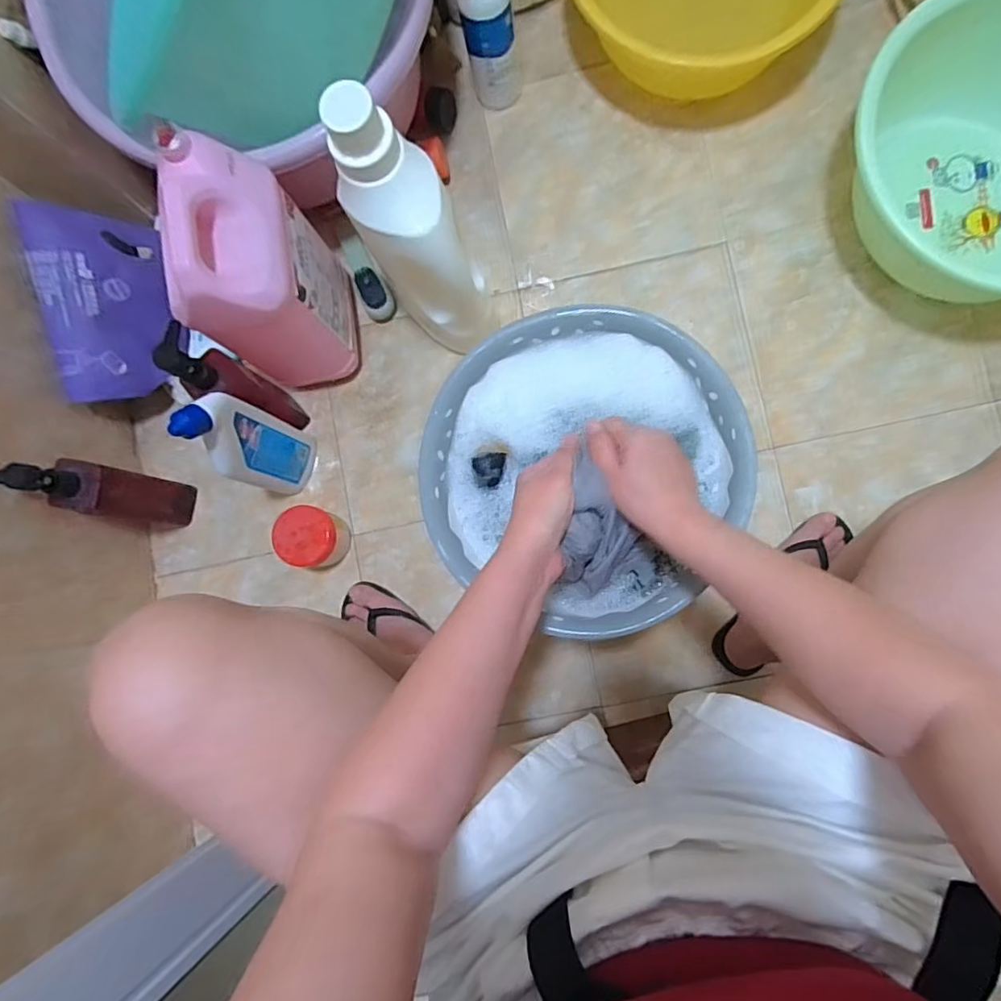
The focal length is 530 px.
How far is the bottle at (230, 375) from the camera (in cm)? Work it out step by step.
Edges: (161, 342), (303, 430)
Physical size ≈ 18.5 cm
Size in pixels = √((303 − 161)² + (430 − 342)²) = 167 px
Distance = focal length × physical size ÷ size in pixels = 530 × 18.5 ÷ 167 = 58.7 cm
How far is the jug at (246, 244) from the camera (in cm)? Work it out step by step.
Edges: (159, 130), (351, 377)
Physical size ≈ 32.7 cm
Size in pixels = √((351 − 159)² + (377 − 130)²) = 313 px
Distance = focal length × physical size ÷ size in pixels = 530 × 32.7 ÷ 313 = 55.4 cm
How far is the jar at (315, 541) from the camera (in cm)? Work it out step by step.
Edges: (270, 537), (350, 537)
Physical size ≈ 9.6 cm
Size in pixels = 350 − 270 = 80 px
Distance = focal length × physical size ÷ size in pixels = 530 × 9.6 ÷ 80 = 63.6 cm
